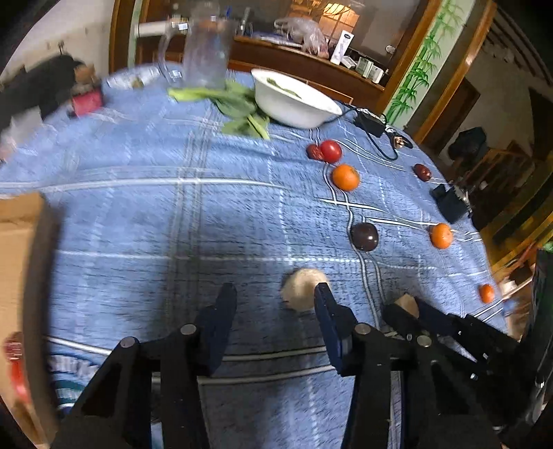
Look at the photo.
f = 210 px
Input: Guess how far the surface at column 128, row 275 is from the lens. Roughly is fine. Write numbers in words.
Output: Twelve centimetres.
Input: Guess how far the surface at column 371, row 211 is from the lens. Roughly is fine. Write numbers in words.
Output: Twenty-three centimetres.
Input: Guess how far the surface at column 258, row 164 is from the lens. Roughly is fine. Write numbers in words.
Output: Twenty-one centimetres.
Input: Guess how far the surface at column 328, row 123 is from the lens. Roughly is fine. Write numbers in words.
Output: Thirty-four centimetres.
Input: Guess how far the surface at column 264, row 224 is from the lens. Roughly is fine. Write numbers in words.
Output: Seventeen centimetres.
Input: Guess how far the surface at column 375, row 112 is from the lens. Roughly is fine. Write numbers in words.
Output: Seventy-five centimetres.
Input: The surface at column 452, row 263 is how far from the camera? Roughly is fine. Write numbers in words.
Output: Twenty-three centimetres.
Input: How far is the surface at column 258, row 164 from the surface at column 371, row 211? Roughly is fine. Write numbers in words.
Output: Fourteen centimetres.
